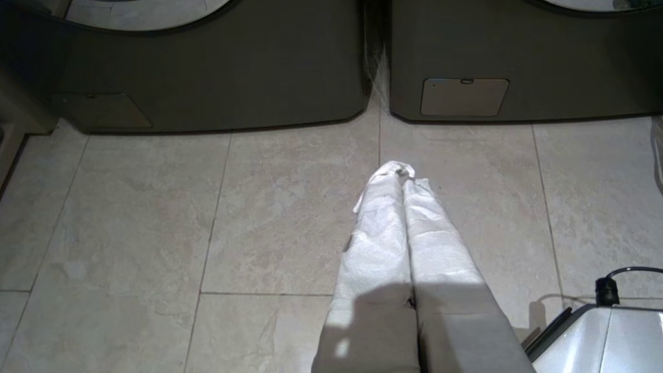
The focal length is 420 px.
(1) Give me the difference in range between the spot at (301, 116) and the spot at (235, 337), the first being farther.
Options: 0.166 metres | 0.273 metres
Solution: 0.166 metres
(2) please estimate depth for the tiled floor @ (143, 261)
Options: 0.090 metres | 0.416 metres | 0.194 metres | 0.892 metres
Solution: 0.892 metres
(3) In this picture, how far from the camera is the spot at (57, 47)?
Options: 0.249 metres | 0.440 metres | 0.141 metres | 0.778 metres
Solution: 0.778 metres
(4) Let me know the depth of the spot at (260, 285).
Options: 0.833 metres | 0.308 metres | 0.507 metres
Solution: 0.833 metres
(5) Is it more than 0.5 metres from the camera to the spot at (414, 80)?
Options: No | Yes
Solution: Yes
(6) is the camera less than 1.8 metres away from the spot at (6, 57)
Options: No | Yes
Solution: Yes
(7) Let me know the depth of the spot at (125, 219).
Options: 0.943 metres | 1.723 metres | 3.146 metres | 0.516 metres
Solution: 0.943 metres
